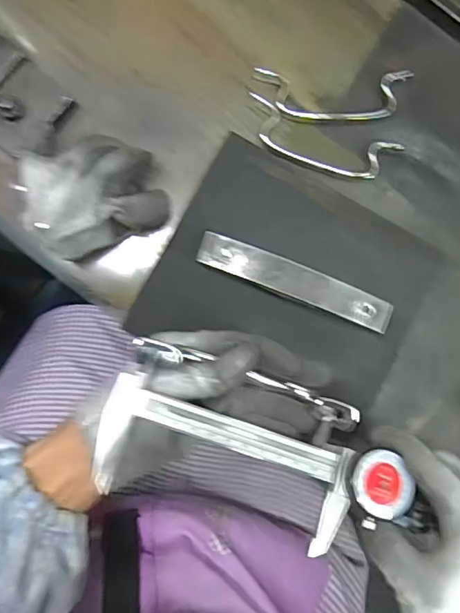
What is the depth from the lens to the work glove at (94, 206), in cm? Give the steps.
Edges: (23, 216), (155, 167)
Physical size across the line of sight ≈ 10.1 cm
Size in pixels = sqrt((155 - 23)^2 + (216 - 167)^2) = 141 px
Focal length ≈ 510 px
Depth = focal length * physical size / size in pixels = 510 * 10.1 / 141 = 36.5 cm
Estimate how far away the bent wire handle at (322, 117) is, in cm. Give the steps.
Edges: (248, 94), (395, 97)
Physical size across the line of sight ≈ 12.1 cm
Size in pixels = sqrt((395 - 248)^2 + (97 - 94)^2) = 147 px
Depth = focal length * physical size / size in pixels = 510 * 12.1 / 147 = 42.0 cm
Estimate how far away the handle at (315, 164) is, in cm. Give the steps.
Edges: (260, 129), (380, 165)
Physical size across the line of sight ≈ 10.1 cm
Size in pixels = sqrt((380 - 260)^2 + (165 - 129)^2) = 125 px
Depth = focal length * physical size / size in pixels = 510 * 10.1 / 125 = 41.2 cm
